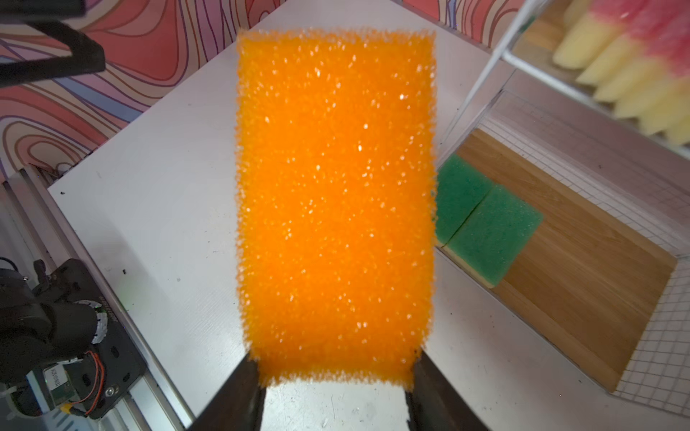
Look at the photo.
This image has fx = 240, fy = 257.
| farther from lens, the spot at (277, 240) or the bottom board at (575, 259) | the bottom board at (575, 259) |
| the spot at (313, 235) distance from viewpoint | 0.084 metres |
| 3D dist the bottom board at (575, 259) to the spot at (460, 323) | 0.168 metres |
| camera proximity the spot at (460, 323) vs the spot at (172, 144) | the spot at (460, 323) |
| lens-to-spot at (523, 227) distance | 0.306 metres |
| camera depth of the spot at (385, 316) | 0.085 metres |
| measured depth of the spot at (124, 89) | 0.455 metres |
